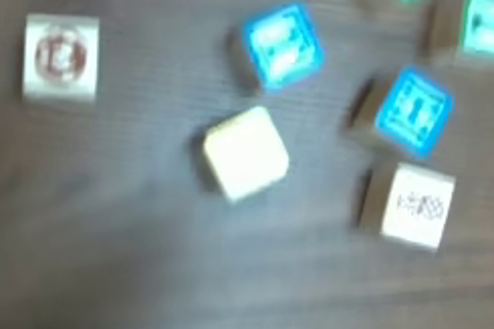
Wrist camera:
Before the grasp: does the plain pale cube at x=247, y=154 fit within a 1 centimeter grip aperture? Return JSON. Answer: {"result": false}
